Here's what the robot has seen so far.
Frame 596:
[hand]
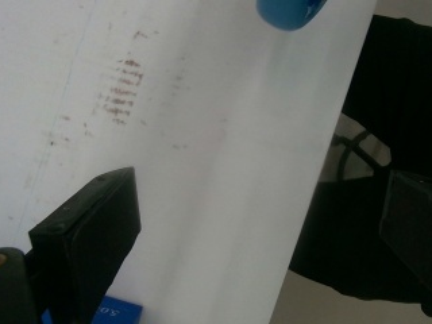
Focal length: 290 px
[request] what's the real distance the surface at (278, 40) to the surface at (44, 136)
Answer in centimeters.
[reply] That's roughly 28.4 cm.
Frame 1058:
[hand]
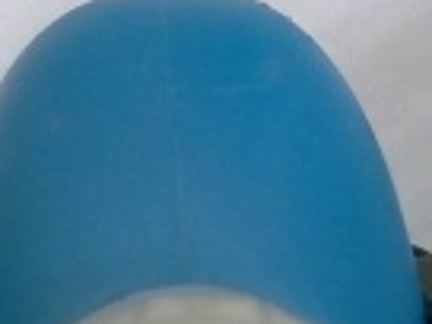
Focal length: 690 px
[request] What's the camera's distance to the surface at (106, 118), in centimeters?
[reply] 7.7 cm, roughly.
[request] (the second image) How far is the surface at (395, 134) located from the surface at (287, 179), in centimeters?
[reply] Roughly 39.7 cm in a straight line.
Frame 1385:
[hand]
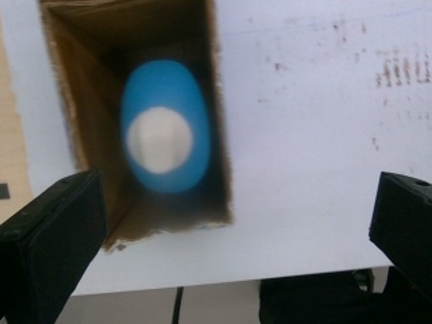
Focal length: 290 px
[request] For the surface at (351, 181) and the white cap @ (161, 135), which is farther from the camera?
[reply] The surface at (351, 181) is further.
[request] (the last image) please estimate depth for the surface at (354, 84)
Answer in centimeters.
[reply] Estimated at 33.8 cm.
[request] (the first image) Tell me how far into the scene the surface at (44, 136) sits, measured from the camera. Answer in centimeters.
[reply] The depth is 33.2 cm.
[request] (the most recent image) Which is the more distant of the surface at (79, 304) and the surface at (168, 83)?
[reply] I think the surface at (79, 304).
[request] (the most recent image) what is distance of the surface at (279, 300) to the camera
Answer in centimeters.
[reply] Looks like 49.1 cm.
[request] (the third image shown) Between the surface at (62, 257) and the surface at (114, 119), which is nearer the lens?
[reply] the surface at (62, 257)
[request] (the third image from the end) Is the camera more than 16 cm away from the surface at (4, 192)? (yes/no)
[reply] yes
